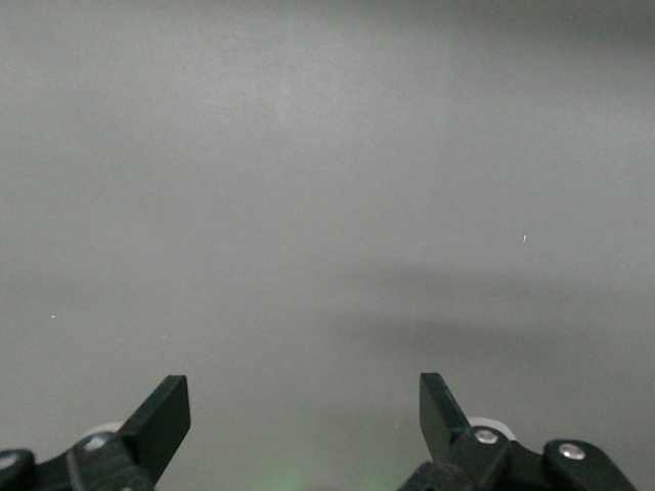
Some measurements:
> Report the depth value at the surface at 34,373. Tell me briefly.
The depth of the surface at 34,373 is 0.660 metres.
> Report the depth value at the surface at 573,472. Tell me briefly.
The depth of the surface at 573,472 is 0.089 metres.
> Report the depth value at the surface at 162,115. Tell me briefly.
The depth of the surface at 162,115 is 0.549 metres.
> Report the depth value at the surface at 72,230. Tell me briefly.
The depth of the surface at 72,230 is 0.599 metres.
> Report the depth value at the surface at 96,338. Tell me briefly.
The depth of the surface at 96,338 is 0.634 metres.
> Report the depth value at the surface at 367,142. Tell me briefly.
The depth of the surface at 367,142 is 0.531 metres.
